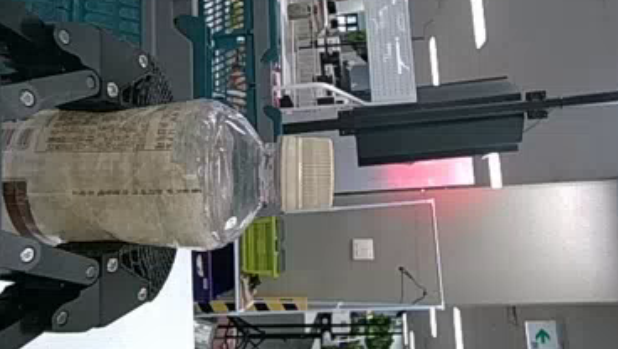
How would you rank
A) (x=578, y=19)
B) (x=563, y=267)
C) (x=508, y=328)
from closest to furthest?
(x=563, y=267), (x=578, y=19), (x=508, y=328)

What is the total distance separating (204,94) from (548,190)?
7.777ft

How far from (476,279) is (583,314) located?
43.39 inches

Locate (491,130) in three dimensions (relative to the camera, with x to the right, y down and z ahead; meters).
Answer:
(0.785, -0.192, 1.571)

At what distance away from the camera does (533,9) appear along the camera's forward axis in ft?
10.59

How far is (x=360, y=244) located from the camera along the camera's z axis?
7.445ft

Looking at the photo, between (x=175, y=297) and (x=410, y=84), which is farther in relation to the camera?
(x=410, y=84)

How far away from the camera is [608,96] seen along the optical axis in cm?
143.4

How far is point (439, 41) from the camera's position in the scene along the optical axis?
643.0 centimetres

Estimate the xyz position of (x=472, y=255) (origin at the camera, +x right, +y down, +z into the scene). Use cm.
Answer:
(97.3, 48.4, 216.6)

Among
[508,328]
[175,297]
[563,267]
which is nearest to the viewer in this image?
[175,297]

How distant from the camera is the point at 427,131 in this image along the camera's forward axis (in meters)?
1.59

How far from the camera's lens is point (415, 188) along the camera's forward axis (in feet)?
7.50

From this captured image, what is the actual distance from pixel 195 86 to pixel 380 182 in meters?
2.09

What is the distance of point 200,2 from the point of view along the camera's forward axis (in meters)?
0.64

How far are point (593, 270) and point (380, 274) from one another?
118.8 cm

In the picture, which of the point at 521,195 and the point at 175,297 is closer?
the point at 175,297

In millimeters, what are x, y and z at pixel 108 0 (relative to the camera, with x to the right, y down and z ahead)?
(-194, -168, 347)

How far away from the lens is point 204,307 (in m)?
2.20

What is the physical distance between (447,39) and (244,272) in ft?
17.77

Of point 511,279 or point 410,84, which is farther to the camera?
point 511,279

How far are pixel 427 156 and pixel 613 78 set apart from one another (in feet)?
5.02

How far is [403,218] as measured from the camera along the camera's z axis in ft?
7.38
